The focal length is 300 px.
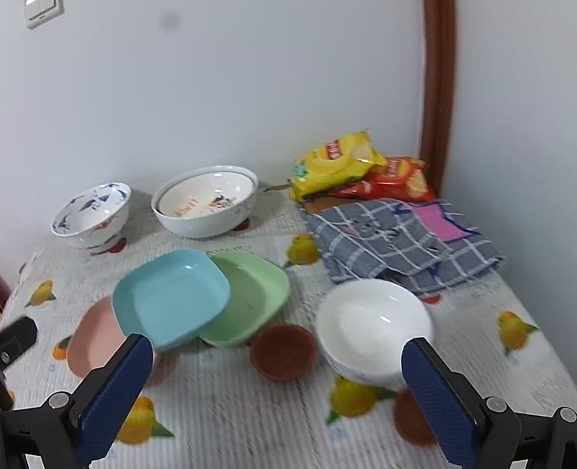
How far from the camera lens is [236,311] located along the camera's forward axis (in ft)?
1.239

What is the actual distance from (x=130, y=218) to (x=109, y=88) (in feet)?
0.935

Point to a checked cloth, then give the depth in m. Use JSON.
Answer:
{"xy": [403, 238], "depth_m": 0.437}

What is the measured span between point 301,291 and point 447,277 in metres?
0.209

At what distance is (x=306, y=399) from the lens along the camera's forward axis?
281 millimetres

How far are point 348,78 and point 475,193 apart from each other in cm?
37.3

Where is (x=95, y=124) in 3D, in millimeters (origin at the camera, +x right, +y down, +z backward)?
(-389, -232, -492)

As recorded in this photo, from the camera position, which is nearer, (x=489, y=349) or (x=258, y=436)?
(x=258, y=436)

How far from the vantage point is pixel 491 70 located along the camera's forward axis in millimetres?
425

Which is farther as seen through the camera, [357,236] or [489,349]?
[357,236]

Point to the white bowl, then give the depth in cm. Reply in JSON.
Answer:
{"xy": [373, 328], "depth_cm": 34.0}

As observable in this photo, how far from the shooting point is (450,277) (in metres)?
0.378

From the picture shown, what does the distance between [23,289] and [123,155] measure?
1.158ft

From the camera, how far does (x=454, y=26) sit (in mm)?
463

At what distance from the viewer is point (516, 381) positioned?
10.03 inches

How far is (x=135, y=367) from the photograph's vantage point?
90 mm

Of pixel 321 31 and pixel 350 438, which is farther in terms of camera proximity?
pixel 321 31

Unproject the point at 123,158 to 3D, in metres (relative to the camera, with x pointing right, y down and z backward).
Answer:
(-0.342, -0.164, -0.548)

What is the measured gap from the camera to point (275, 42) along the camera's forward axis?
1.632ft
